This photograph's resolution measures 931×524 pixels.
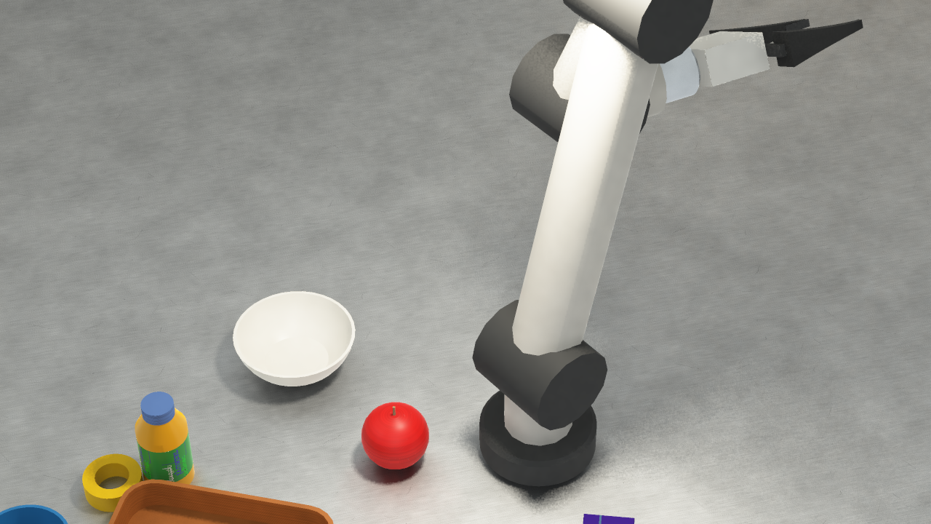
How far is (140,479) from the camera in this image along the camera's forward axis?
182.5cm

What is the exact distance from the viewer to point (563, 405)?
5.833ft

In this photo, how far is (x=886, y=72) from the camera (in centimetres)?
229.8

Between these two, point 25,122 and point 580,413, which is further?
point 25,122

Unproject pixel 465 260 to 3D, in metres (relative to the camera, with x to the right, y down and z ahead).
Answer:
(0.000, -0.001, 2.067)

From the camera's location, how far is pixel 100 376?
194.8 centimetres

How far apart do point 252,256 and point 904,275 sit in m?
0.684

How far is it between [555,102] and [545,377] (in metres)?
0.246

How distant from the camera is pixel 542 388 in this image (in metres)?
1.746

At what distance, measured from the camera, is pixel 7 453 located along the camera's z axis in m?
1.875

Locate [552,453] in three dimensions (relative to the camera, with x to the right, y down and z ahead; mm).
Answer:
(81, 178, 1823)

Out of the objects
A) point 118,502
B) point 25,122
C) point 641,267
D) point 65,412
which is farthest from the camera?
point 25,122

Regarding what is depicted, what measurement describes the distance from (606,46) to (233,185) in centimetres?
68.4

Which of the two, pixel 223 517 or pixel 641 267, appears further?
pixel 641 267

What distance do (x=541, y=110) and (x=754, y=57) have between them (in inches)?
7.89

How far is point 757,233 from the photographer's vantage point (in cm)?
209.5

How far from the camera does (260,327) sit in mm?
1968
